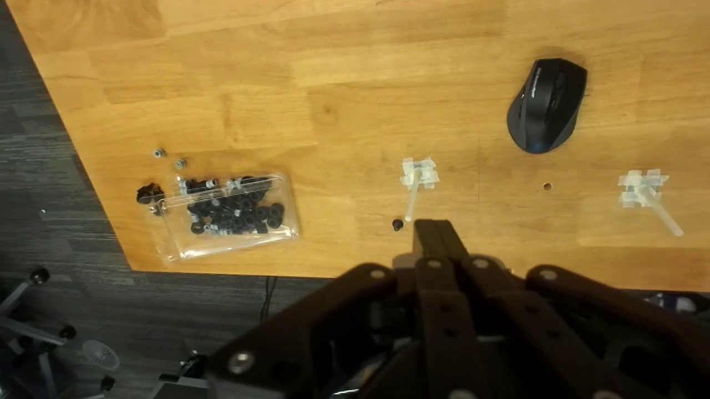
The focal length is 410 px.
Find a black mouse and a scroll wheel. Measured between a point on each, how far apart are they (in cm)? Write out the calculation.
Black mouse: pixel (546, 104), depth ≈ 41.8 cm
Scroll wheel: pixel (561, 75), depth ≈ 41.2 cm
Gap across the image ≈ 3.0 cm
Depth gap = 41.8 - 41.2 = 0.6 cm
Straight-line distance = √(gap across the image² + depth gap²) = √(3.0² + 0.6²) = 3.1 cm
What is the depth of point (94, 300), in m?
2.104
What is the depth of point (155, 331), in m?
2.108
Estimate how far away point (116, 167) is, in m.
0.636
